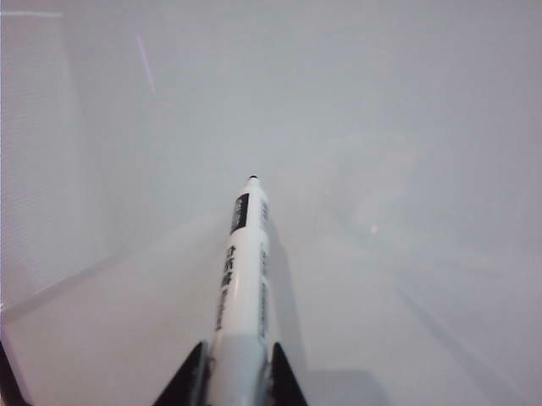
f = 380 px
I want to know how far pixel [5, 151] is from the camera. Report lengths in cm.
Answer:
approximately 41.2 cm
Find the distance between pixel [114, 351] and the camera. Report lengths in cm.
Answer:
approximately 43.5 cm
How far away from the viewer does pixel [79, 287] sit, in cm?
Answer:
approximately 44.1 cm
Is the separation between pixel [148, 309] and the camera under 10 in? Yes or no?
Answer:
no
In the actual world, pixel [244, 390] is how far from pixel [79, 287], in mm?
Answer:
approximately 421 mm
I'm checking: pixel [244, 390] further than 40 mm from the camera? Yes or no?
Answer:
yes
